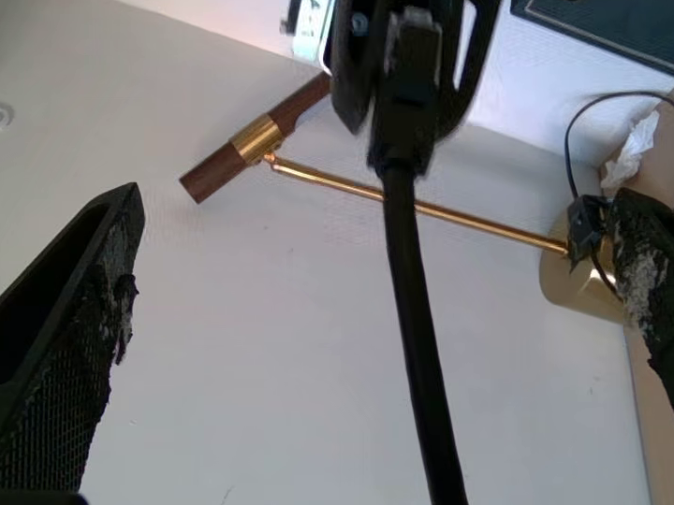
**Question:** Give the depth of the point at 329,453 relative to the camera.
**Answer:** It's roughly 0.532 metres from the lens.

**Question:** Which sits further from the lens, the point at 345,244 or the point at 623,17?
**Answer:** the point at 345,244

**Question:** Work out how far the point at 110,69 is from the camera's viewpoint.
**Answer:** Approximately 0.712 metres.

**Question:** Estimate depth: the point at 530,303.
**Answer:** Estimated at 0.689 metres.

